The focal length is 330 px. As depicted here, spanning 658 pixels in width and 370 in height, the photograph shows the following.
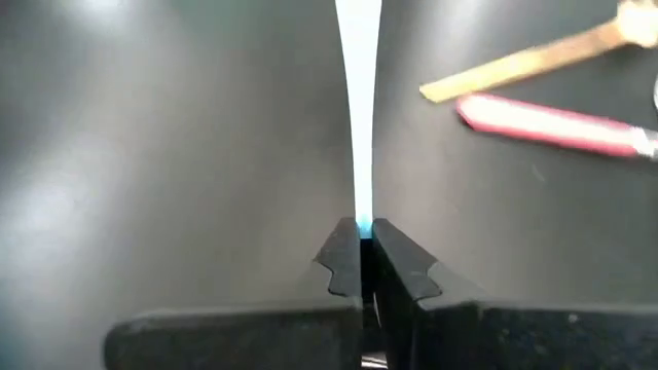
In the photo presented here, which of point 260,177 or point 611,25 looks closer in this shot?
point 260,177

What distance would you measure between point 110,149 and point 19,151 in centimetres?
6.5

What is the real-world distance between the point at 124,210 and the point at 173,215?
0.03m

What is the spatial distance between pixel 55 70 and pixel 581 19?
39.1cm

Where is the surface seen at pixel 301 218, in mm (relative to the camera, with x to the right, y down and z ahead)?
(-16, 22, 207)

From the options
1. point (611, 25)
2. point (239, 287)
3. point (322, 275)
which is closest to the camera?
point (322, 275)

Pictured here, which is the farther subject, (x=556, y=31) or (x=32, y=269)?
(x=556, y=31)

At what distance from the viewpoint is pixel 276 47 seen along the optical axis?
0.24 m

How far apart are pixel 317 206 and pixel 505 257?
115mm

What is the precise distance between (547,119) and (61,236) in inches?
12.55

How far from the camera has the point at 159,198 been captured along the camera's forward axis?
214 millimetres

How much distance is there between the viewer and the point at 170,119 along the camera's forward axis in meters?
0.23

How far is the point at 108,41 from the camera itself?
0.25m

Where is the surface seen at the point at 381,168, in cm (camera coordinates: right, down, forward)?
(3.5, -0.9, 21.5)

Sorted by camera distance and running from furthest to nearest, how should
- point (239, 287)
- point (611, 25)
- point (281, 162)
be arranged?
point (611, 25) > point (281, 162) > point (239, 287)

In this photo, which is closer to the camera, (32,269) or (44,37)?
(32,269)

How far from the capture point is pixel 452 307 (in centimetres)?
5.0

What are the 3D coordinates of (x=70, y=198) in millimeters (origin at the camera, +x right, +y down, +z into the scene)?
(-167, 11, 216)

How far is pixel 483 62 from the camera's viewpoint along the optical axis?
9.25 inches

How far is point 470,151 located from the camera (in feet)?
0.71

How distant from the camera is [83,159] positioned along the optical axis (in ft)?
0.73

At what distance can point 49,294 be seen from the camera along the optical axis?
199 millimetres

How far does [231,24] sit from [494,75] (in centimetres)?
19.5
